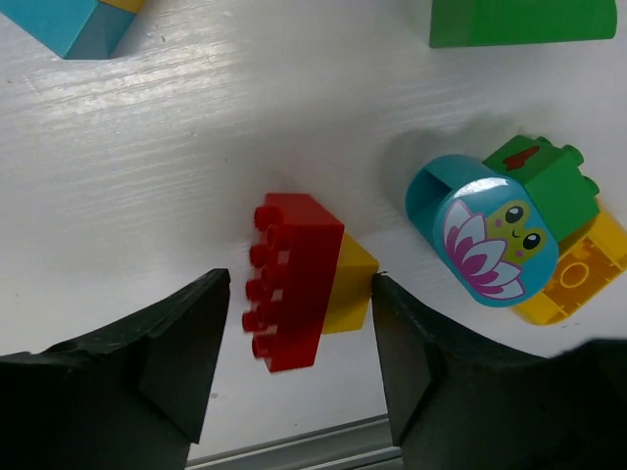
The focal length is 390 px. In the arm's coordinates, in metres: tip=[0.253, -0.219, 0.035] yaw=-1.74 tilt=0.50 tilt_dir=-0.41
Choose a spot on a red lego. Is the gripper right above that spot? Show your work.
Red lego: pixel (295, 255)
Spot straight below the gripper: (297, 281)
Error right in the picture ≈ -0.002 m
Error up in the picture ≈ 0.018 m
Picture right, in the arm's axes = (cos(yaw), sin(yaw)) = (cos(-1.74), sin(-1.74)) = (-0.168, -0.986)
Picture up, in the arm's axes = (-sin(yaw), cos(yaw)) = (0.986, -0.168)
Move = error right × picture right + error up × picture up = -0.002 × (-0.168, -0.986) + 0.018 × (0.986, -0.168) = (0.018, -0.001) m
Goal = tip + move = (0.253, -0.219) + (0.018, -0.001) = (0.271, -0.220) m
Distance to move = √(0.018² + (-0.001)²) = 0.018 m
Lined up (within 0.02 m)? 0.018 < 0.02, so yes
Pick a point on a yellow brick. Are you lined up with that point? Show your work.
Yellow brick: pixel (349, 301)
Spot straight below the gripper: (297, 281)
Error right in the picture ≈ 0.018 m
Error up in the picture ≈ -0.005 m
Picture right, in the arm's axes = (cos(yaw), sin(yaw)) = (cos(-1.74), sin(-1.74)) = (-0.168, -0.986)
Picture up, in the arm's axes = (-sin(yaw), cos(yaw)) = (0.986, -0.168)
Move = error right × picture right + error up × picture up = 0.018 × (-0.168, -0.986) + (-0.005) × (0.986, -0.168) = (-0.008, -0.017) m
Goal = tip + move = (0.253, -0.219) + (-0.008, -0.017) = (0.245, -0.236) m
Distance to move = √((-0.008)² + (-0.017)²) = 0.019 m
Lined up (within 0.02 m)? 0.019 < 0.02, so yes
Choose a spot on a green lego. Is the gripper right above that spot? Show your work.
Green lego: pixel (545, 168)
Spot straight below the gripper: (297, 281)
Error right in the picture ≈ 0.088 m
Error up in the picture ≈ 0.043 m
Picture right, in the arm's axes = (cos(yaw), sin(yaw)) = (cos(-1.74), sin(-1.74)) = (-0.168, -0.986)
Picture up, in the arm's axes = (-sin(yaw), cos(yaw)) = (0.986, -0.168)
Move = error right × picture right + error up × picture up = 0.088 × (-0.168, -0.986) + 0.043 × (0.986, -0.168) = (0.028, -0.094) m
Goal = tip + move = (0.253, -0.219) + (0.028, -0.094) = (0.281, -0.313) m
Distance to move = √(0.028² + (-0.094)²) = 0.098 m
Lined up (within 0.02 m)? 0.098 ≥ 0.02, so no
